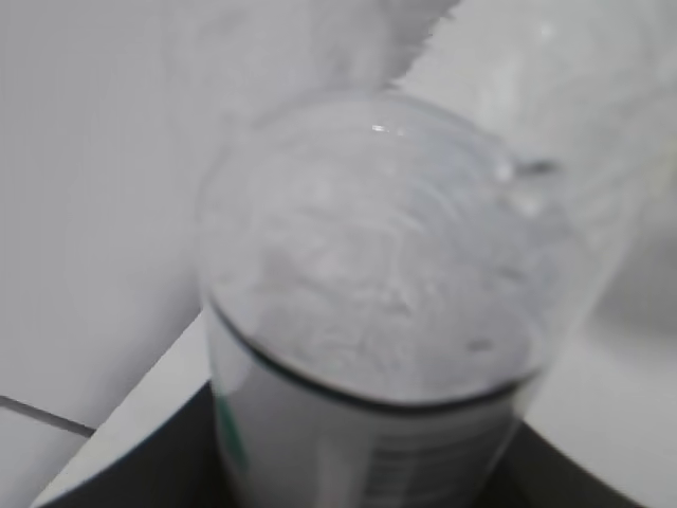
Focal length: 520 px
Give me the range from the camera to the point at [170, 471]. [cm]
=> approximately 7.1 cm
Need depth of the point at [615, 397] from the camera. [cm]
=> approximately 25.0 cm
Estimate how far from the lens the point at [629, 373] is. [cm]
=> approximately 25.2 cm
